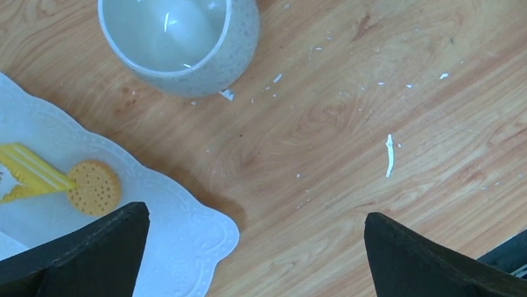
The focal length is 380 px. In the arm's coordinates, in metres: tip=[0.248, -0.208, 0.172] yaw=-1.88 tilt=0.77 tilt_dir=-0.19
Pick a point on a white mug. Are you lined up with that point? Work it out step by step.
White mug: pixel (179, 18)
Spot straight below the gripper: (279, 172)
Offset right in the picture ≈ -0.078 m
Offset up in the picture ≈ 0.117 m
Picture right, in the arm's axes = (cos(yaw), sin(yaw)) = (cos(-1.88), sin(-1.88)) = (-0.304, -0.953)
Picture up, in the arm's axes = (-sin(yaw), cos(yaw)) = (0.953, -0.304)
Move = offset right * picture right + offset up * picture up = -0.078 * (-0.304, -0.953) + 0.117 * (0.953, -0.304) = (0.135, 0.039) m
Target = tip + move = (0.248, -0.208) + (0.135, 0.039) = (0.383, -0.169) m
Distance to move = sqrt(0.135^2 + 0.039^2) = 0.141 m
Lined up (within 0.02 m)? 0.141 >= 0.02, so no
